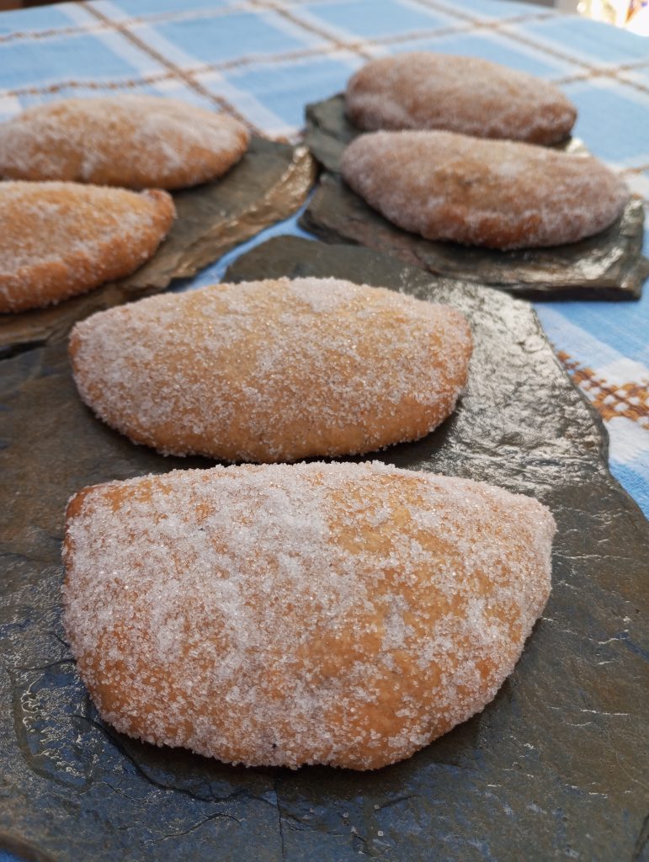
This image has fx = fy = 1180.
Please tell me the depth of the slate board at pixel (473, 263) as seen from the camera.
Answer:
about 398 mm
Roughly how far is the slate board at pixel (473, 263) from the sugar-coated pastry at pixel (301, 608) in the actual scene?
Answer:
about 168 mm
Please identify which of point (245, 50) and the sugar-coated pastry at pixel (301, 608) is nearest the camera.
Answer:
the sugar-coated pastry at pixel (301, 608)
distance camera point (186, 252)
Answer:
about 399 mm
Camera distance of point (278, 367)?
Answer:
about 326 mm
Quick one: depth of point (206, 407)?
Answer:
about 324 mm
